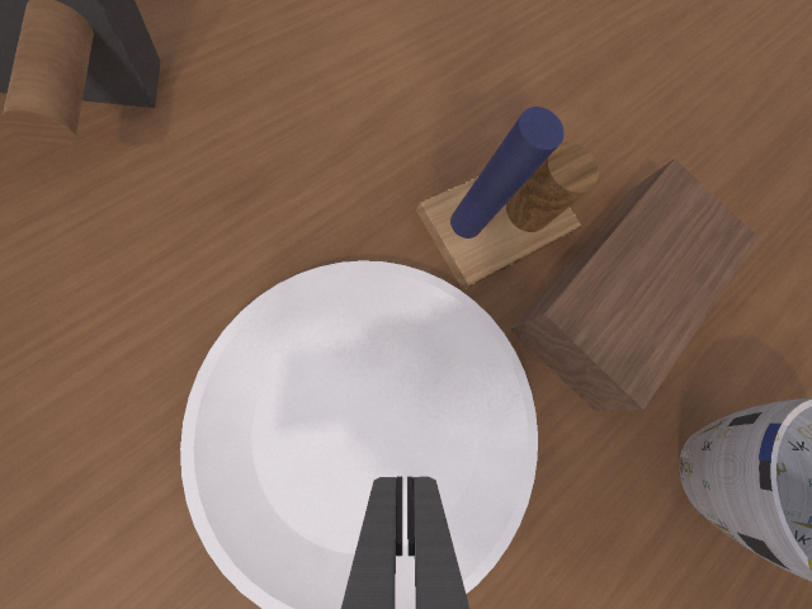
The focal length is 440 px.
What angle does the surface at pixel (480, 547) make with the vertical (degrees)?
63°
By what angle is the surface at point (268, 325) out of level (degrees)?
25°
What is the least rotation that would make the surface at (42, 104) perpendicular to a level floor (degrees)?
62°
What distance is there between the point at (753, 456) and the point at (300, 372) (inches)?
6.5 inches
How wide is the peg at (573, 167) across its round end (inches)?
0.8 inches
